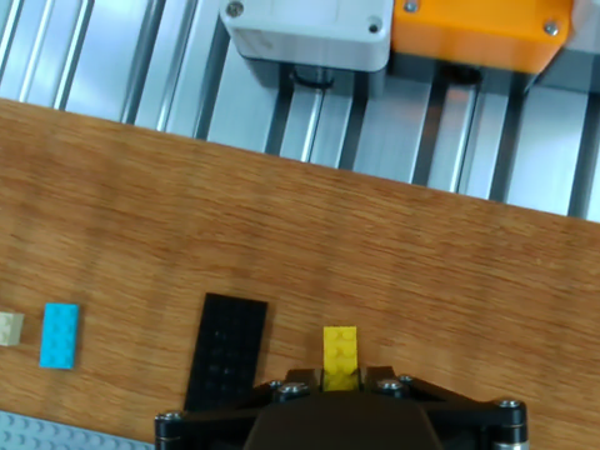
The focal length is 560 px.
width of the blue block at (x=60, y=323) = 1.6 cm
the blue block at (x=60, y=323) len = 3.2 cm
